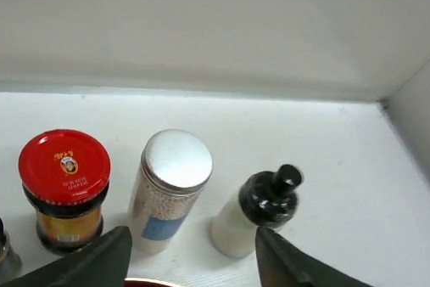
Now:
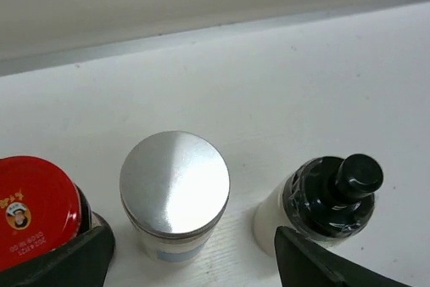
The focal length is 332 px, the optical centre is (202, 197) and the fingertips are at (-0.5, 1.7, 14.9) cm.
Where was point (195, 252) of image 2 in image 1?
[173, 229]
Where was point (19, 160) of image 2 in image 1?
[71, 132]
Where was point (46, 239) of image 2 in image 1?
[88, 181]
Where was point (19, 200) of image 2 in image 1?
[70, 156]
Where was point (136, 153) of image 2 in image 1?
[157, 138]
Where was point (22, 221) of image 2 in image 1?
[71, 168]
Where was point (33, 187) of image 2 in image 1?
[80, 150]
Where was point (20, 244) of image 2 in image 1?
[70, 182]
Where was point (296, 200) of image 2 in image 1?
[248, 195]
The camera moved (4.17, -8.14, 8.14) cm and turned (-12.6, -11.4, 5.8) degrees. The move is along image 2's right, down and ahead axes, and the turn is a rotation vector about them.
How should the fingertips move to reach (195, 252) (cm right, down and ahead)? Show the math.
Same point in image 1: (173, 229)
Lens distortion: small
With the camera's turn undone = (173, 229) rotated by (12.6, 11.4, -5.8) degrees = (239, 155)
Disparity in y = 155 - 252 = -97 px
Pixels from centre = 155 - 197 = -42 px
Depth = (focal length · move down - pixels from centre · move ahead) / disparity = (332 · (-8.14) - (-42) · 8.14) / (-97) = (-2702.48 - (-341.88)) / (-97) = -2360.6 / (-97) = 24.3 cm
Right of the camera = (x - centre x) · depth / focal length = (195 - 202) · 24.3 / 332 = -0.5 cm
Down from the camera = (y - centre y) · depth / focal length = (252 - 197) · 24.3 / 332 = 4.0 cm
Offset = (right, down, depth) - fingertips = (-0.5, 4.0, 24.3) - (-0.5, 1.7, 14.9) = (0.0, 2.3, 9.4) cm
Between the fingers? no
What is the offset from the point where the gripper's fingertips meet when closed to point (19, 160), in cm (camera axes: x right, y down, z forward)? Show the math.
Same point in image 1: (71, 132)
Lens distortion: small
With the camera's turn undone = (71, 132) rotated by (12.6, 11.4, -5.8) degrees = (127, 69)
Disparity in x = 127 - 19 = 108 px
Pixels from centre = 127 - 202 = -75 px
Depth = (focal length · move right - pixels from centre · move ahead) / disparity = (332 · 4.17 - (-75) · 8.14) / 108 = (1384.44 - (-610.5)) / 108 = 1994.94 / 108 = 18.5 cm
Right of the camera ≈ -10.4 cm
Down from the camera ≈ -2.0 cm
Offset = (right, down, depth) - fingertips = (-10.4, -2.0, 18.5) - (-0.5, 1.7, 14.9) = (-9.9, -3.7, 3.6) cm
Between the fingers? no
